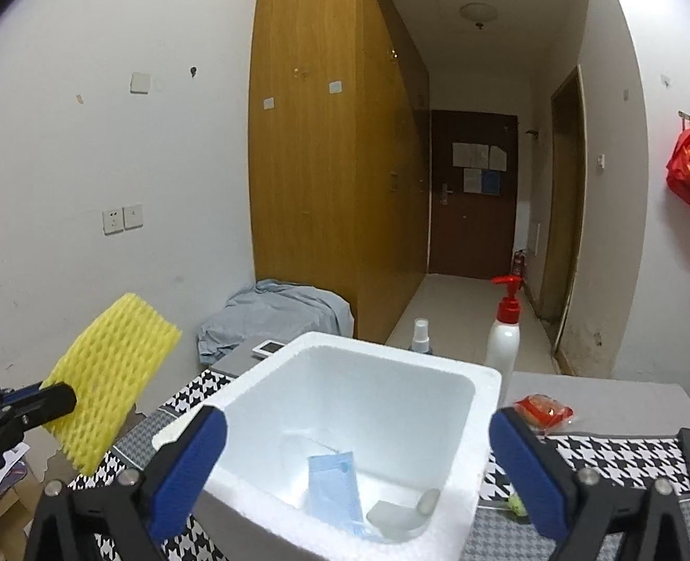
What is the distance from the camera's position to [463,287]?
334.1 cm

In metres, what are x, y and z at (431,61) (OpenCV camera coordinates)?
(0.933, -2.519, 2.873)

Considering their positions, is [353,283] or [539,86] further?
[539,86]

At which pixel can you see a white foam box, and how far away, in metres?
[453,379], 0.213 metres

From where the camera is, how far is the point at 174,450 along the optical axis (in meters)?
0.07

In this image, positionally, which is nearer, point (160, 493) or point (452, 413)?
point (160, 493)

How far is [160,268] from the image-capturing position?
1103mm

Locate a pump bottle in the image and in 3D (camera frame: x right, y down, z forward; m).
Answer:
[504,335], at (0.178, 0.058, 0.319)

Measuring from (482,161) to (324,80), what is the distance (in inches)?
105.38

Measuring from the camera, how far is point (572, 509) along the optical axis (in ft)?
0.15

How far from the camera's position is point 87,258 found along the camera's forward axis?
2.609ft

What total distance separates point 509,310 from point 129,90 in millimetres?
1320

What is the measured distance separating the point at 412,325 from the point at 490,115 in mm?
2680

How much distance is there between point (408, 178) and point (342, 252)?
1254 millimetres

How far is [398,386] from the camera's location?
9.34 inches

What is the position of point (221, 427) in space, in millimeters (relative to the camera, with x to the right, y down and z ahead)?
(-46, 52, 101)

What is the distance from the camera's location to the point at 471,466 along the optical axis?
0.13 meters

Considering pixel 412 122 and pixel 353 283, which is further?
pixel 412 122

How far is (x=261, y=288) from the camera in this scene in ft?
5.35

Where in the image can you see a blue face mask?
(334, 488)
